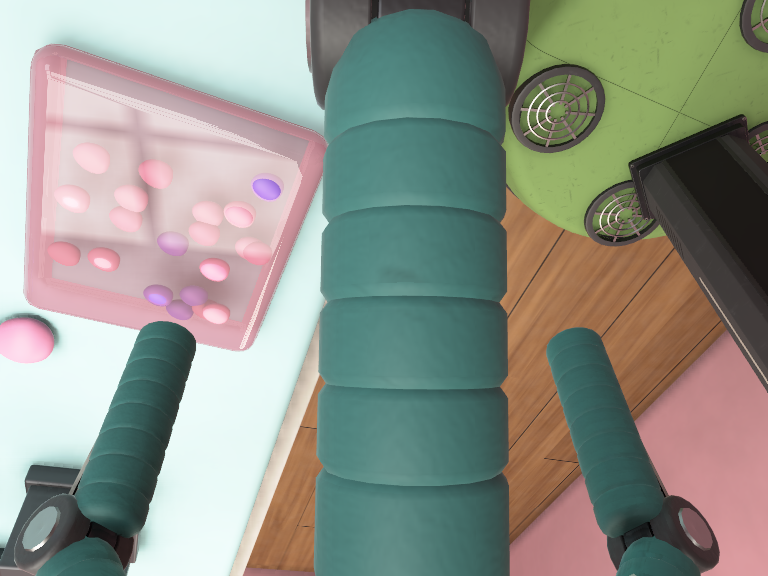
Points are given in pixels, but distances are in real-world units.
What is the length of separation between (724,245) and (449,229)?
0.860 m

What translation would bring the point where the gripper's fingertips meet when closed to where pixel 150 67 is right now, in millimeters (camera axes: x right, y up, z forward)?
(-117, 103, 175)

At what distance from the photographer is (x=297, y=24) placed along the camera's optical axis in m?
0.295

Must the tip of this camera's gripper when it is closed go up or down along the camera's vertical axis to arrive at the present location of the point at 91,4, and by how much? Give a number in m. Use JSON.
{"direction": "up", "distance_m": 0.125}

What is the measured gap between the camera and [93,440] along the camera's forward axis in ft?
1.720

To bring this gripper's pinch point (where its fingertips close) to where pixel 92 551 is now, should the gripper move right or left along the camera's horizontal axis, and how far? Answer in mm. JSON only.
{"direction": "left", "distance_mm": 50}

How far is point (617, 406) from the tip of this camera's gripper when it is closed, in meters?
0.063

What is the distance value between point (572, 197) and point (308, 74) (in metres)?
0.766

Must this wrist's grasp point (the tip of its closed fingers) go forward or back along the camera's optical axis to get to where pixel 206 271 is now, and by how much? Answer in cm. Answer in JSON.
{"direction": "forward", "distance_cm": 23.5}

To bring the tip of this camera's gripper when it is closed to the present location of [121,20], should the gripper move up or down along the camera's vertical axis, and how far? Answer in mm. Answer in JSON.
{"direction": "up", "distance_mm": 120}

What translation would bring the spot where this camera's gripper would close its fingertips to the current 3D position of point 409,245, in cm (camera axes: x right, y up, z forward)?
(0.3, -0.6, -9.2)

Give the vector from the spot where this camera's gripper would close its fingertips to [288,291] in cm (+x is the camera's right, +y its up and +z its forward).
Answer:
(-6.5, -1.1, 28.6)

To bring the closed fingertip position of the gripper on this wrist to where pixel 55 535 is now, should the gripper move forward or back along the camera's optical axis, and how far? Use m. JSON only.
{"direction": "back", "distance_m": 0.025}

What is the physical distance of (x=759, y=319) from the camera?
2.292ft

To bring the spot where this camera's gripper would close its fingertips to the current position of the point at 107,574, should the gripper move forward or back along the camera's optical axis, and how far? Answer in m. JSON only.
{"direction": "back", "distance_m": 0.029}

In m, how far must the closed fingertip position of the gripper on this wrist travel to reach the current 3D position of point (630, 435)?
0.066

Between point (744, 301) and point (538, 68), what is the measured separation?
0.406m

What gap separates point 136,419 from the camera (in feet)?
0.403

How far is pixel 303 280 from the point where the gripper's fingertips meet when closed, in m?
0.285

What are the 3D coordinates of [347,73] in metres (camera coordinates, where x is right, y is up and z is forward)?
(-0.003, 0.015, 0.042)
